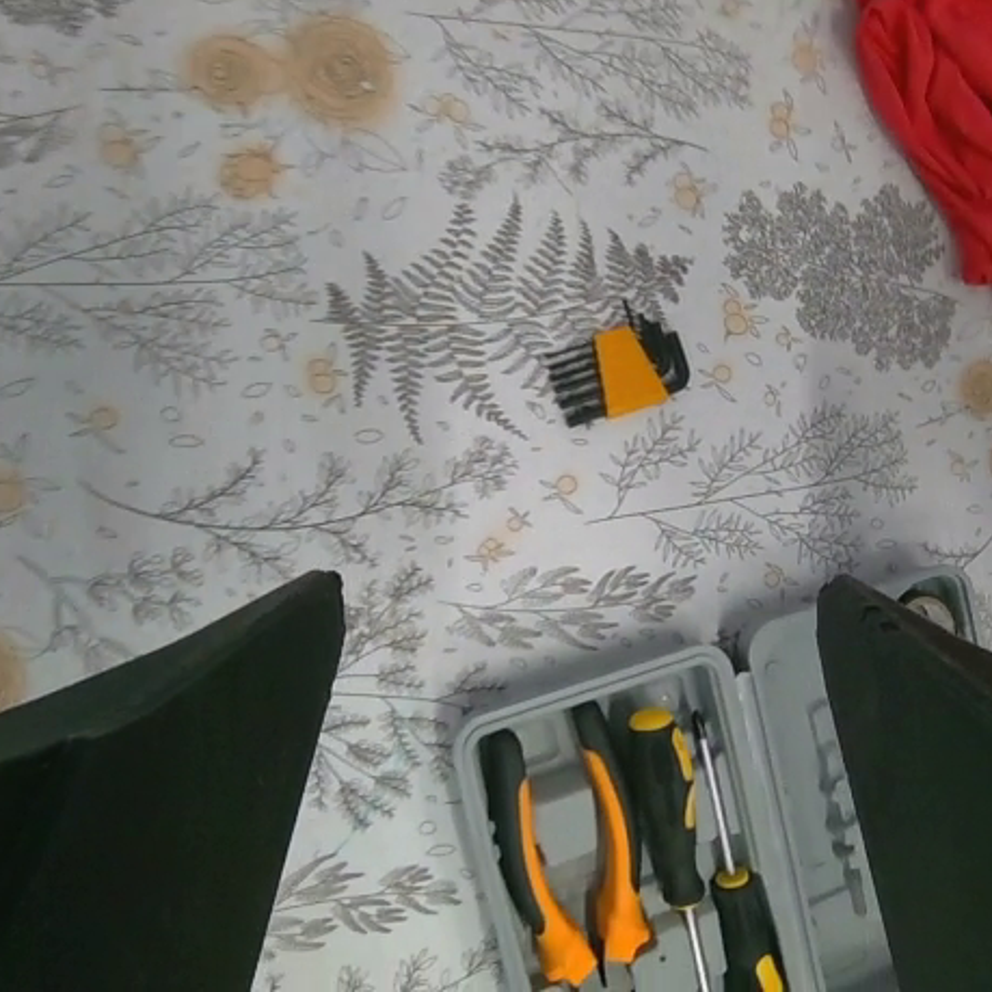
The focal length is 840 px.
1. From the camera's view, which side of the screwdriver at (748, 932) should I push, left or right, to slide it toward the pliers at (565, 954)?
right
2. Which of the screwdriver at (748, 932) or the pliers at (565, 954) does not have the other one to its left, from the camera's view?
the pliers
